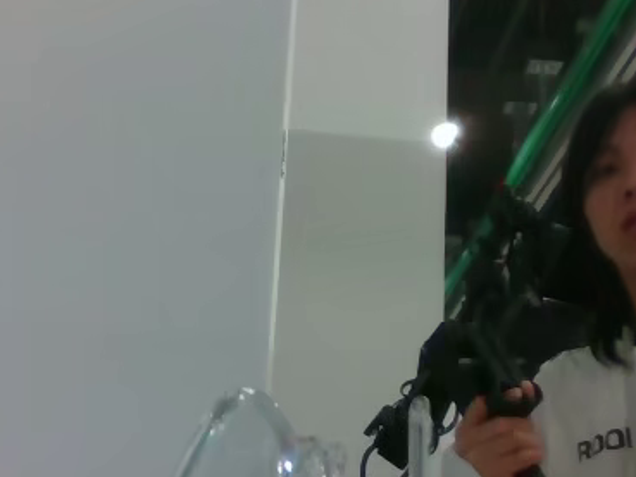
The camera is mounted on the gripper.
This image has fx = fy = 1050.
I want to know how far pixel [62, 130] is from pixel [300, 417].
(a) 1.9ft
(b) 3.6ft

(b) 3.6ft

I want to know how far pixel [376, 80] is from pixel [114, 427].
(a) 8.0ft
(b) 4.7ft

(b) 4.7ft

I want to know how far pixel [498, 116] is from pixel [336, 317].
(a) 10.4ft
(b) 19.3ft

(a) 10.4ft

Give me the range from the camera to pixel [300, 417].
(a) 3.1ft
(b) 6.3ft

(b) 6.3ft

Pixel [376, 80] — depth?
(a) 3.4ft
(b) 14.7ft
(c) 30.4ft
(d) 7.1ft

(d) 7.1ft

